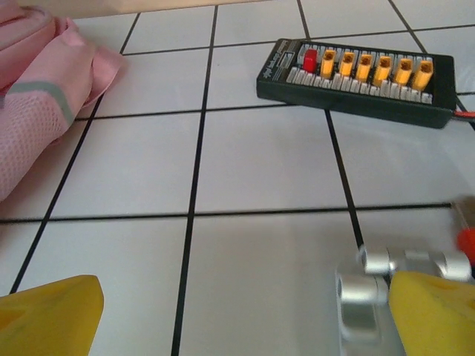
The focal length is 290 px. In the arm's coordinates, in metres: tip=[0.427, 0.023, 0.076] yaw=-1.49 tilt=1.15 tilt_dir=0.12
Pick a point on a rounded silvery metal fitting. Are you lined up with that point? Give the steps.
Rounded silvery metal fitting: pixel (371, 293)
Where the gripper would land, going straight down: (254, 334)
Gap right in the picture ≈ 0.054 m
Gap up in the picture ≈ 0.013 m
Picture right, in the arm's axes = (cos(yaw), sin(yaw)) = (cos(-1.49), sin(-1.49)) = (0.081, -0.997)
Picture up, in the arm's axes = (-sin(yaw), cos(yaw)) = (0.997, 0.081)
Move = gap right × picture right + gap up × picture up = 0.054 × (0.081, -0.997) + 0.013 × (0.997, 0.081) = (0.017, -0.053) m
New position = tip + move = (0.427, 0.023) + (0.017, -0.053) = (0.444, -0.030) m
Length of the move = √(0.017² + (-0.053)²) = 0.056 m
Lined up (within 0.02 m)? 0.056 ≥ 0.02, so no
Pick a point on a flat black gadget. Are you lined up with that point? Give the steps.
Flat black gadget: pixel (356, 74)
Where the gripper would land, going straight down: (254, 334)
Gap right in the picture ≈ 0.088 m
Gap up in the picture ≈ 0.175 m
Picture right, in the arm's axes = (cos(yaw), sin(yaw)) = (cos(-1.49), sin(-1.49)) = (0.081, -0.997)
Picture up, in the arm's axes = (-sin(yaw), cos(yaw)) = (0.997, 0.081)
Move = gap right × picture right + gap up × picture up = 0.088 × (0.081, -0.997) + 0.175 × (0.997, 0.081) = (0.182, -0.074) m
New position = tip + move = (0.427, 0.023) + (0.182, -0.074) = (0.609, -0.051) m
Length of the move = √(0.182² + (-0.074)²) = 0.196 m
Lined up (within 0.02 m)? 0.196 ≥ 0.02, so no
